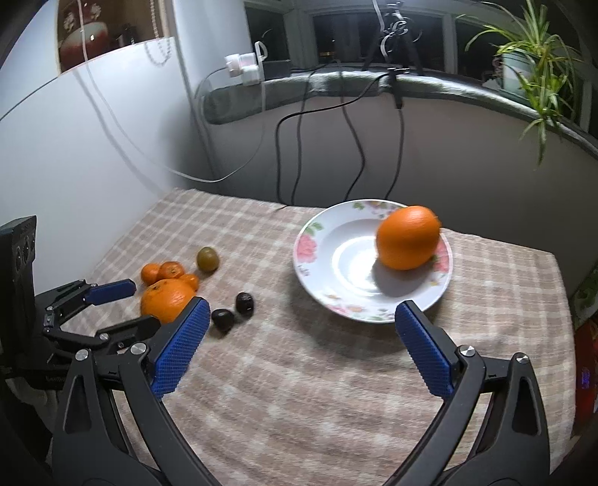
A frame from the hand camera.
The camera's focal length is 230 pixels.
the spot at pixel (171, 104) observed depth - 0.428 metres
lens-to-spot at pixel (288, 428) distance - 0.142 metres
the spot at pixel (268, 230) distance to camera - 0.337 metres
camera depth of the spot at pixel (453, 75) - 0.632 metres
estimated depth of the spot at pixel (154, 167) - 0.444 metres
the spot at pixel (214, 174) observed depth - 0.622 metres
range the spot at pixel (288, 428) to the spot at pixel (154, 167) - 0.553 metres
